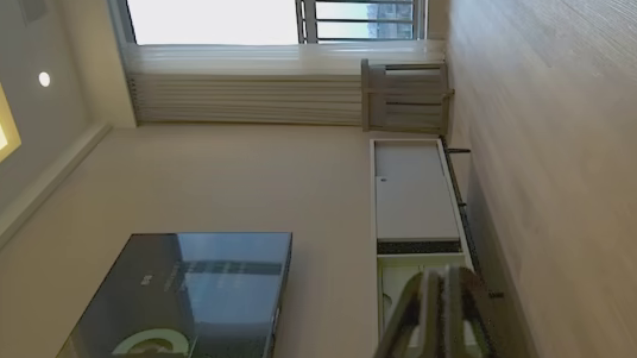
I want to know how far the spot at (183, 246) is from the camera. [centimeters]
The depth is 284.2 cm.

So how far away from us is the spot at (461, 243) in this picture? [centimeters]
Estimated at 210.2 cm.

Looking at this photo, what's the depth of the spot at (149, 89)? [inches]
175.3 in or so.

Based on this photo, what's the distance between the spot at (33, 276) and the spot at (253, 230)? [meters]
About 0.988 m apart.

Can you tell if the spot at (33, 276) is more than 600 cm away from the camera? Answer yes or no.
no

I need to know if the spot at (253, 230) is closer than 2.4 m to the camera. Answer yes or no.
no

